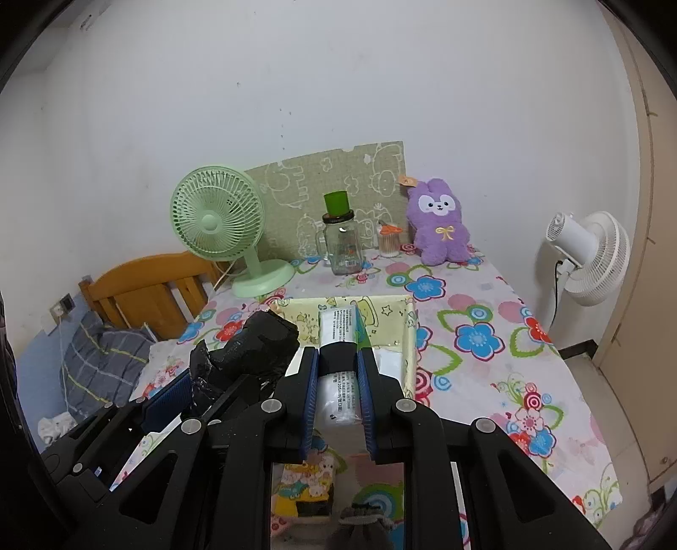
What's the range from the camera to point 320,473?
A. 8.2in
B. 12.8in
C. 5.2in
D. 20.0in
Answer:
A
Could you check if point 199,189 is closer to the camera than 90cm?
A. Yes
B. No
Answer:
A
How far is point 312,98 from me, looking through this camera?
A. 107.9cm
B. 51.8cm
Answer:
B
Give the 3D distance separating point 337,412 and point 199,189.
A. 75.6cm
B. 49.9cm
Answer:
B
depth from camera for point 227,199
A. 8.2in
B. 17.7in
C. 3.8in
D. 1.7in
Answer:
B
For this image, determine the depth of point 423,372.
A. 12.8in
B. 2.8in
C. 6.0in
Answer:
A
